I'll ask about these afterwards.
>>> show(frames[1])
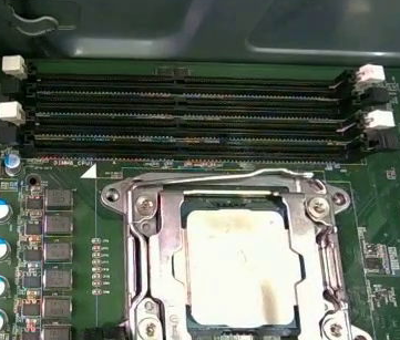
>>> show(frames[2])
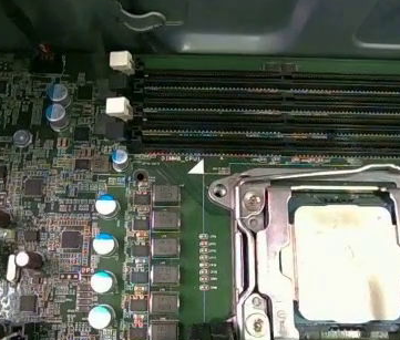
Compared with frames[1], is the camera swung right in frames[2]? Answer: No
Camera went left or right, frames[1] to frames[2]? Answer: Left
